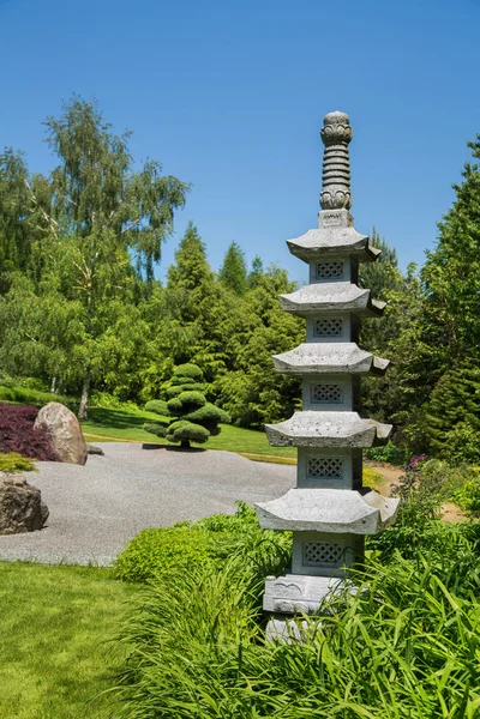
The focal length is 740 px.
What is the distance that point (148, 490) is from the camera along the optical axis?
50.2 ft

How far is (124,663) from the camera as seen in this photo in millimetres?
5496

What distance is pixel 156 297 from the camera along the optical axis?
1128 inches

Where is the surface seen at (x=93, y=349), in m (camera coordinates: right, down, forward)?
(-5.18, -0.36, 26.09)

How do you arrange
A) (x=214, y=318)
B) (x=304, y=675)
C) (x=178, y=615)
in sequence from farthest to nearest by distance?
(x=214, y=318), (x=178, y=615), (x=304, y=675)

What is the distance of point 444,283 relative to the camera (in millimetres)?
22000

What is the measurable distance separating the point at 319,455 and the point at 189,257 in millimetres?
33172

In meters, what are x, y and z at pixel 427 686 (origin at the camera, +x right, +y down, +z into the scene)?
(0.90, 1.57, 3.56)

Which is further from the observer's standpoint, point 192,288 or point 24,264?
point 192,288

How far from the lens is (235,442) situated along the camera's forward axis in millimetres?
28156

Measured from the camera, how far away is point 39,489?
12430 mm

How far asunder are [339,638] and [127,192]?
26.3m

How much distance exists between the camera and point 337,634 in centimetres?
398

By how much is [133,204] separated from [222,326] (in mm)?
10655

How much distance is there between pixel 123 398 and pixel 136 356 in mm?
11321

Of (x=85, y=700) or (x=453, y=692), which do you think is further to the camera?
(x=85, y=700)

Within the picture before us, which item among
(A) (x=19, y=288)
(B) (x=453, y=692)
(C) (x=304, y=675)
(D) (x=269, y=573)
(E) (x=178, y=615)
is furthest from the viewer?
(A) (x=19, y=288)

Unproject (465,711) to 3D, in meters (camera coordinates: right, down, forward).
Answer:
(0.90, 1.41, 2.96)

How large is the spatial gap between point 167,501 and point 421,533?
7880 mm

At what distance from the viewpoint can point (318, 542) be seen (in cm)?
586

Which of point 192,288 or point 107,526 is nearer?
point 107,526

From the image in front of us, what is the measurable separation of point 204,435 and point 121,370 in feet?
23.9

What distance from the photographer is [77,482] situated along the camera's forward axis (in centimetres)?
1462
